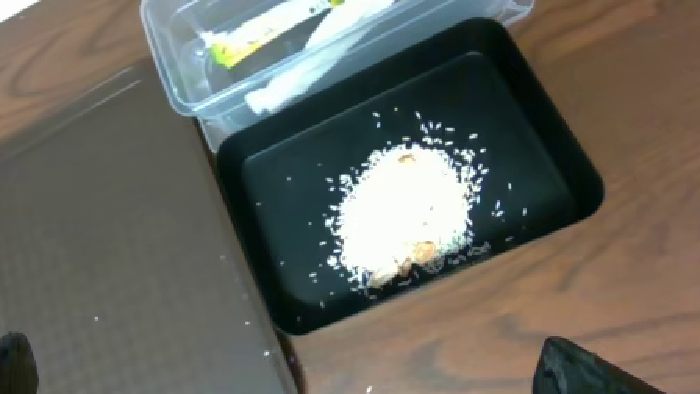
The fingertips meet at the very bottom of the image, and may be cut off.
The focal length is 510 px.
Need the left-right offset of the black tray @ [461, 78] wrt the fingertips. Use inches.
right 6.3 in
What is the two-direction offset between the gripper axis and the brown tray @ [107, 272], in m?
left 0.173 m / down 0.209 m
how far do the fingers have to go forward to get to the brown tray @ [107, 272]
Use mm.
354 mm
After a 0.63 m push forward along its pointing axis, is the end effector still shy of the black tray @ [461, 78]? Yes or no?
no
